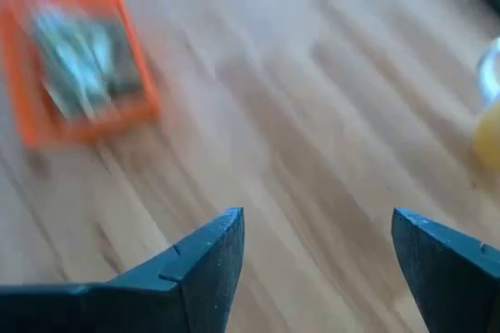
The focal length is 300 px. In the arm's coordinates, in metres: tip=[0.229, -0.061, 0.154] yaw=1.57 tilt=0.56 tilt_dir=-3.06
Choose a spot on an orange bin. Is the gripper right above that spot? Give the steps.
Orange bin: at (46, 130)
Where the gripper would land: (313, 224)
Error right in the picture ≈ -0.228 m
Error up in the picture ≈ 0.077 m
Picture right, in the arm's axes = (cos(yaw), sin(yaw)) = (cos(1.57), sin(1.57)) = (0.001, 1.000)
Picture up, in the arm's axes = (-sin(yaw), cos(yaw)) = (-1.000, 0.001)
Move = error right × picture right + error up × picture up = -0.228 × (0.001, 1.000) + 0.077 × (-1.000, 0.001) = (-0.077, -0.228) m
Target = tip + move = (0.229, -0.061) + (-0.077, -0.228) = (0.152, -0.289) m
Distance to move = √((-0.077)² + (-0.228)²) = 0.241 m
Lined up (within 0.02 m)? 0.241 ≥ 0.02, so no
